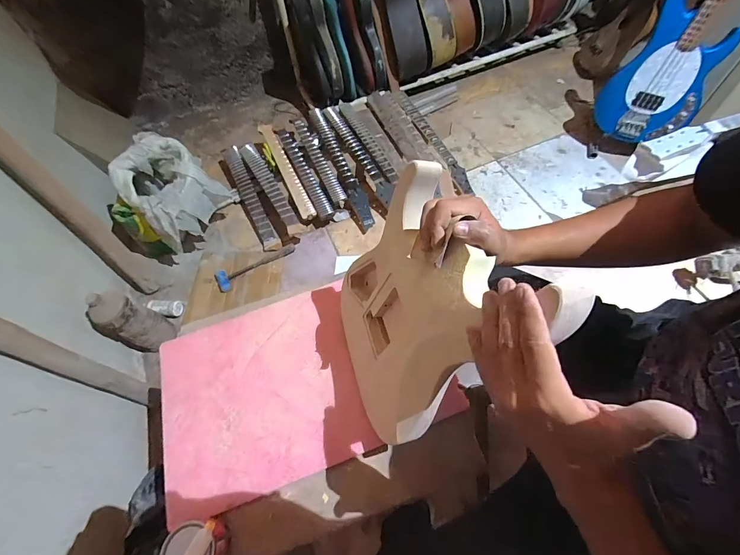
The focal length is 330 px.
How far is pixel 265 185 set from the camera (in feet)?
4.32

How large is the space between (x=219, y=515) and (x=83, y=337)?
0.75 metres

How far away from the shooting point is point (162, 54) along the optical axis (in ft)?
4.66

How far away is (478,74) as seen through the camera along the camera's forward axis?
1.66m

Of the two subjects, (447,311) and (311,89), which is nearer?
(447,311)

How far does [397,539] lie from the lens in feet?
1.70

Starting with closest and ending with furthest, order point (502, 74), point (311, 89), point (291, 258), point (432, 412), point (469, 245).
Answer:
point (469, 245)
point (432, 412)
point (291, 258)
point (311, 89)
point (502, 74)

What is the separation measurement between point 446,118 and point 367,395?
1.40 meters

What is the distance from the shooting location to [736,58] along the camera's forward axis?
107.5 cm

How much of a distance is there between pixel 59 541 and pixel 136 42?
1663 millimetres

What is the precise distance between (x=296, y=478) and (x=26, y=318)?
87.3 centimetres

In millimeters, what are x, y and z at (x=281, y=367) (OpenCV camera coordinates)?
(-172, 176, 653)

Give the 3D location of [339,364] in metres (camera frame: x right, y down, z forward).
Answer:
(-0.059, 0.168, 0.646)

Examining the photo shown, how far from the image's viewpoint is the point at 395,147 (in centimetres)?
136.7

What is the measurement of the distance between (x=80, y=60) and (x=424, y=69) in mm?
1407

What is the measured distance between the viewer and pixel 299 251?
1.27 metres

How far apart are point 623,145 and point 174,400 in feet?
5.77

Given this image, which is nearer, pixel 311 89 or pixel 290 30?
pixel 290 30

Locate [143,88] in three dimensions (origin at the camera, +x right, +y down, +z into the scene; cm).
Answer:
(-100.9, -84.4, 148.5)

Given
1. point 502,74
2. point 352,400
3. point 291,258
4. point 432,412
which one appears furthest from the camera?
point 502,74

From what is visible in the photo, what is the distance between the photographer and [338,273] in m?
1.26

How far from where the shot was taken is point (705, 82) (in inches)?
44.29
